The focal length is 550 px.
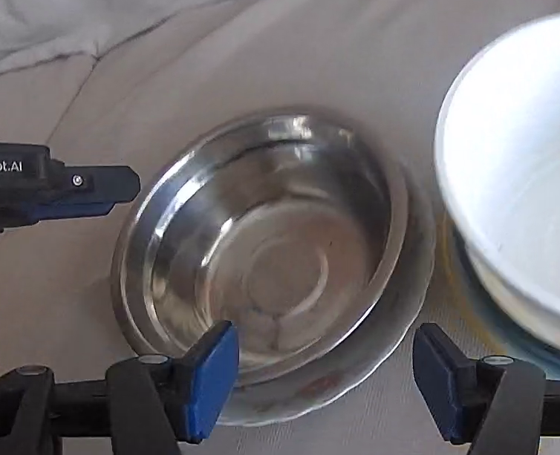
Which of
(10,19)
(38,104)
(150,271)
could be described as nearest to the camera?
(150,271)

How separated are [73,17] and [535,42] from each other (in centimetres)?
69.4

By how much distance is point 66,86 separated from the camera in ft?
2.181

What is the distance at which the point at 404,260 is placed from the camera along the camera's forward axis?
25.0cm

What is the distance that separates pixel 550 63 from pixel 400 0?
0.281 meters

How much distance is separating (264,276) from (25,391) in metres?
0.234

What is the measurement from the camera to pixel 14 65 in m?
0.773

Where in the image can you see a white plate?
(362, 371)

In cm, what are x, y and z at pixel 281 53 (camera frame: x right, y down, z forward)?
(0.0, -15.0, 46.4)

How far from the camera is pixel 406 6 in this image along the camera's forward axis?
1.449 ft

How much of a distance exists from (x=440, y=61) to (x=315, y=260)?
187mm

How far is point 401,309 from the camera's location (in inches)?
9.88

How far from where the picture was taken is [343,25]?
17.99 inches

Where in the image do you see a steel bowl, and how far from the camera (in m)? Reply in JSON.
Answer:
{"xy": [266, 252], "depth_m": 0.325}

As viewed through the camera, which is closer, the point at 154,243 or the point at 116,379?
the point at 116,379

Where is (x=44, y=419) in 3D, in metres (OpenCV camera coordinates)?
(-0.036, 0.029, 0.075)

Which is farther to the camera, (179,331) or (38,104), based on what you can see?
(38,104)

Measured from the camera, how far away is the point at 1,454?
6.2 centimetres

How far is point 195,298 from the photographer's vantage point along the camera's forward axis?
314mm
